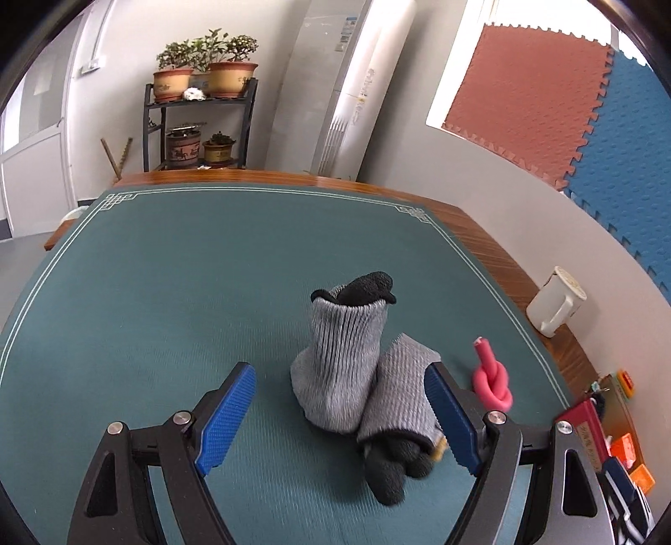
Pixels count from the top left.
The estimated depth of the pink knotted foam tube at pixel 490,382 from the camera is 9 inches.
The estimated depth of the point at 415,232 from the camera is 18 inches.
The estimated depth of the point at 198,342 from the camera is 8 inches.
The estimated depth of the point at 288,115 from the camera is 41 inches.
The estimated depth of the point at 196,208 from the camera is 14 inches.
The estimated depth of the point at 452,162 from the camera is 30 inches.
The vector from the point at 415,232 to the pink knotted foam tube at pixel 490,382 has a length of 13 inches.
